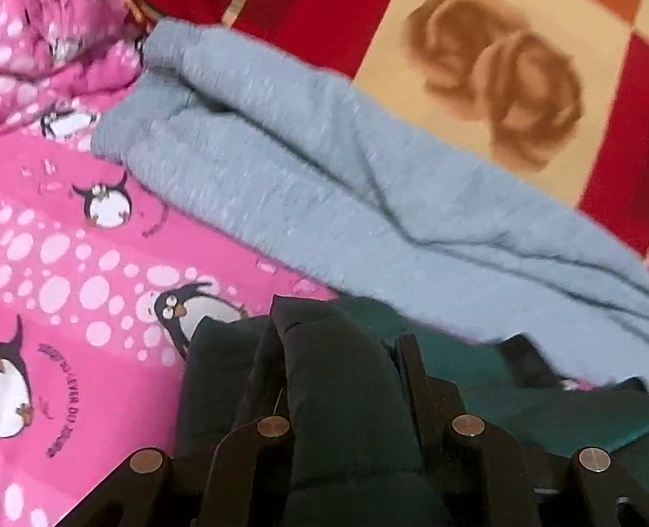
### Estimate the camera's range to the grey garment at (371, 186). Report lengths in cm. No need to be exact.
33 cm.

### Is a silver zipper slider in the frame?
No.

